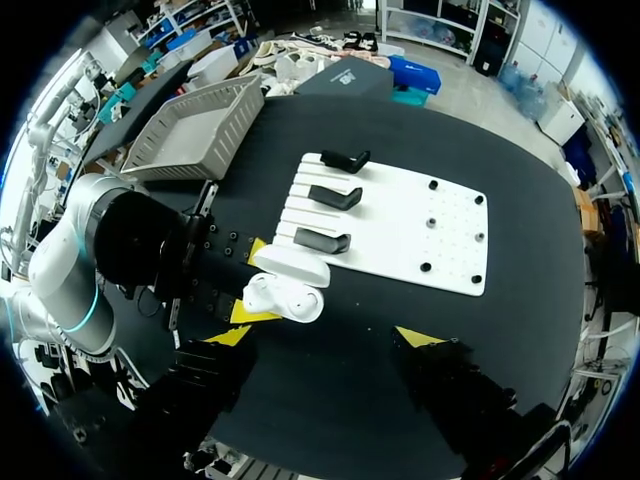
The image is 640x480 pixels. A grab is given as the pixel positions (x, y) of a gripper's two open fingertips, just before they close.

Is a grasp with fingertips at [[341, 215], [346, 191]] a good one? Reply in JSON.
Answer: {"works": true}

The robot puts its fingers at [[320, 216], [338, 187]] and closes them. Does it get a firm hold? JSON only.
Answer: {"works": true}

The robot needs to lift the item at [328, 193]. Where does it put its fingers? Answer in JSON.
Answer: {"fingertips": [[331, 216], [339, 188]]}

